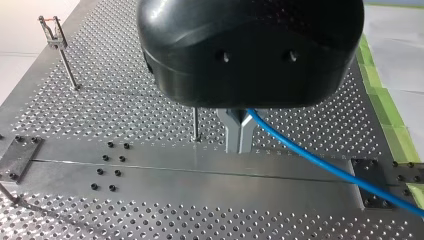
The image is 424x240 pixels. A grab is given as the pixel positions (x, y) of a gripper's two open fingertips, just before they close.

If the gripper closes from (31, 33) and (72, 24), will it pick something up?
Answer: Yes

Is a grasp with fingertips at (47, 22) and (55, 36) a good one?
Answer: Yes

